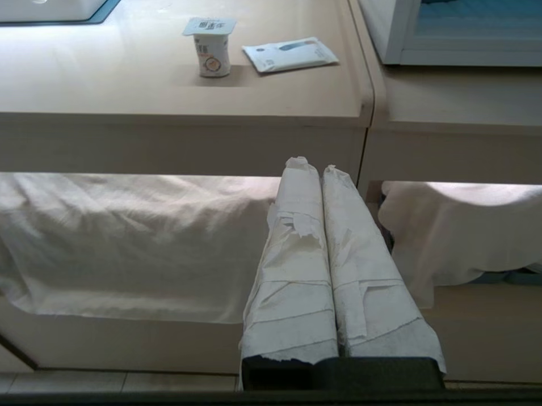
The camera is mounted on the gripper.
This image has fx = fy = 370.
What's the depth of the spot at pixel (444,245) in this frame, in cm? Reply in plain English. In this image, the depth of the spot at pixel (444,245) is roughly 74.1cm.
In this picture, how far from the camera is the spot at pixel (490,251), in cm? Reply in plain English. The spot at pixel (490,251) has a depth from the camera of 74.4cm.
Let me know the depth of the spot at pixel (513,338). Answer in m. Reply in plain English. The range from the camera to the spot at pixel (513,338) is 0.831m.
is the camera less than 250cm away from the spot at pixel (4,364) Yes.
